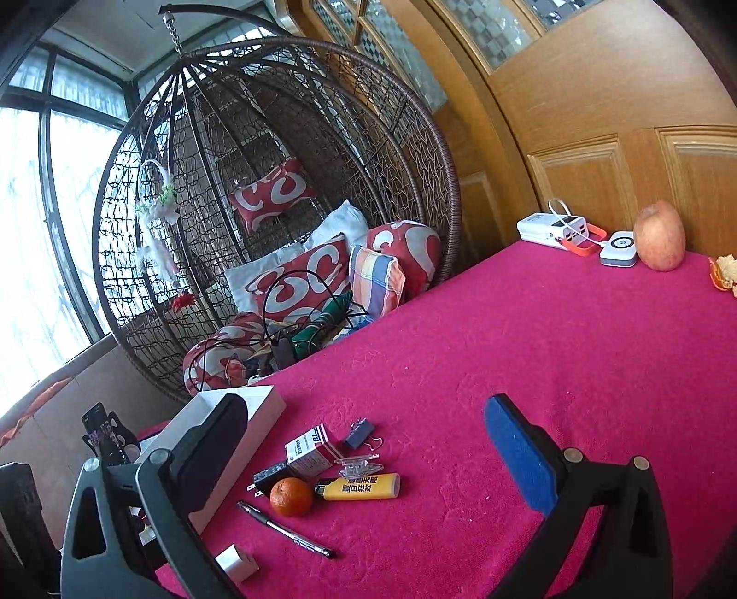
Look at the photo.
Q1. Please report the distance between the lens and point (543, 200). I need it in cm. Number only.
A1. 48.9

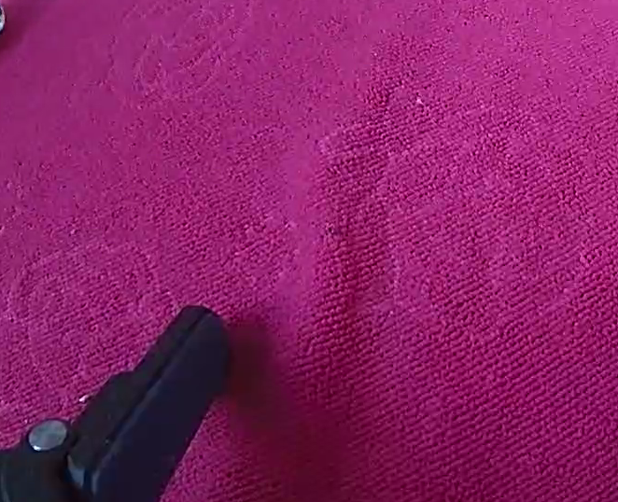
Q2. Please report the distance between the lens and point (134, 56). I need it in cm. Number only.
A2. 17.6

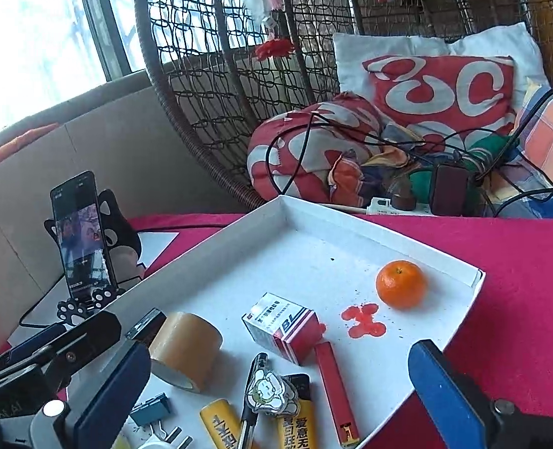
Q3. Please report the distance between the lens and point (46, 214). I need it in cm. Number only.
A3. 42.3

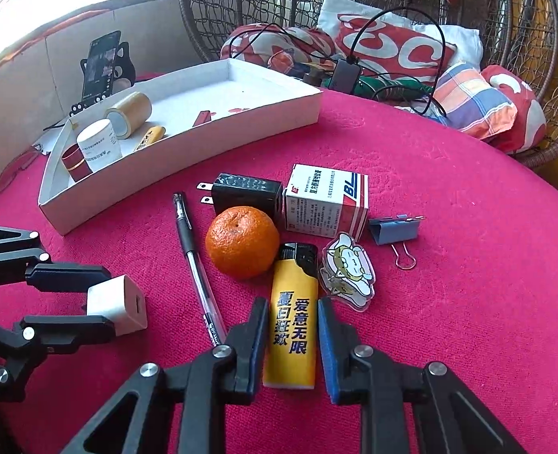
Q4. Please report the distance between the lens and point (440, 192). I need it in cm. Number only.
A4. 19.0

